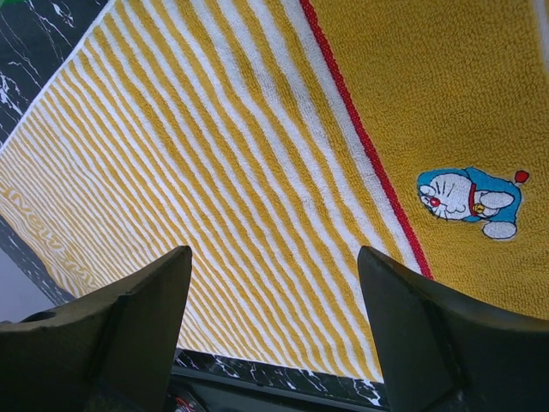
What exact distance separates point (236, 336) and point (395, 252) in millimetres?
243

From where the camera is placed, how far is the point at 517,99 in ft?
0.43

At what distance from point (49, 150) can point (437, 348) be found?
40.1 cm

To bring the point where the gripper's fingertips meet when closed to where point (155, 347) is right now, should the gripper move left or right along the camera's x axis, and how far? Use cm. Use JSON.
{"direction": "left", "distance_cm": 3.7}

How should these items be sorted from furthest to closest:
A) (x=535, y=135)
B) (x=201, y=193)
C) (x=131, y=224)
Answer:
1. (x=131, y=224)
2. (x=201, y=193)
3. (x=535, y=135)

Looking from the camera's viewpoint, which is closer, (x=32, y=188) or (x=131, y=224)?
(x=131, y=224)

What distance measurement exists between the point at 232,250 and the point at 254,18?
179 millimetres

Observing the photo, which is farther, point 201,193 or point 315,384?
point 315,384

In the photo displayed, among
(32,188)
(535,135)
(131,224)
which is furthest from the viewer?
(32,188)

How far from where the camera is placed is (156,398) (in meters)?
0.11

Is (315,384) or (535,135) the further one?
(315,384)

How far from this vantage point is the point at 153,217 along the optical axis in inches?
12.57

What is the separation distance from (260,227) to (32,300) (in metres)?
0.76

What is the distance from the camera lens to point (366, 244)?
0.694 ft

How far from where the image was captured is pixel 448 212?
0.17 metres

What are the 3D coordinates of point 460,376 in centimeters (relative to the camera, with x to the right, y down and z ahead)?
(3.7, 3.4, 6.7)

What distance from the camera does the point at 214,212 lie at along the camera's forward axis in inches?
10.56

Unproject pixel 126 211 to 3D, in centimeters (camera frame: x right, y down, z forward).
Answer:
(-15.3, 0.2, 33.8)

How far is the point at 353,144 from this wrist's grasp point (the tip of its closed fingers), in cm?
7.4

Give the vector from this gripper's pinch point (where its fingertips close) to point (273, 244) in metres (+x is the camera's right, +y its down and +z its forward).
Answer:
(-0.002, 0.007, 0.106)

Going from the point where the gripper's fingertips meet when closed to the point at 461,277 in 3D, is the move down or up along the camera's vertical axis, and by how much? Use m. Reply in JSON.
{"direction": "down", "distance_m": 0.020}

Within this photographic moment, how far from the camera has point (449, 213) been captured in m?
0.17

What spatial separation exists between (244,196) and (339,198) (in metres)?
0.07

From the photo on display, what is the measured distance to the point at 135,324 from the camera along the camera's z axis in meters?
0.09

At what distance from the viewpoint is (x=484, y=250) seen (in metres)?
0.17

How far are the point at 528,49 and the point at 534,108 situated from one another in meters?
0.02

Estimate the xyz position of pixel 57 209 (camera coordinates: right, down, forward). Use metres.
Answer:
(-0.283, 0.000, 0.426)
